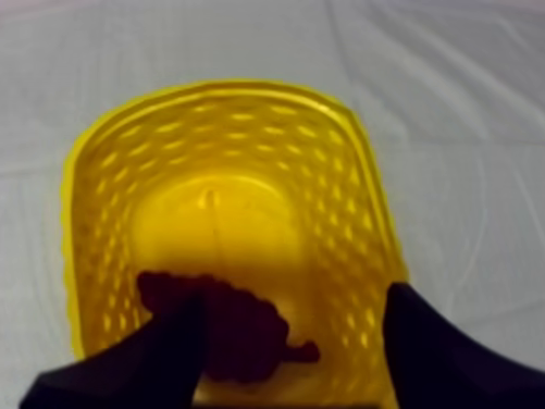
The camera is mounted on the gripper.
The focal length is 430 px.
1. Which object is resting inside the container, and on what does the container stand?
A dark red, bumpy object resembling a bunch of grapes is in the yellow basket, which stands on a pale, sheet-like surface.
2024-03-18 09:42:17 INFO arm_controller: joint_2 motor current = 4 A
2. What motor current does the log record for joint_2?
The log records a motor current of 4 A for joint_2.
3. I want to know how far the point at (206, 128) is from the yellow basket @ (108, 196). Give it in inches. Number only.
3.1
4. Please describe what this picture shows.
The picture shows a somewhat blurry view of a yellow plastic basket holding a dark red, grape-like object on a pale, wrinkled covering, with two dark gripper fingers at the lower edge.
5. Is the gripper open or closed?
The gripper is open, as its two fingers are visibly apart.
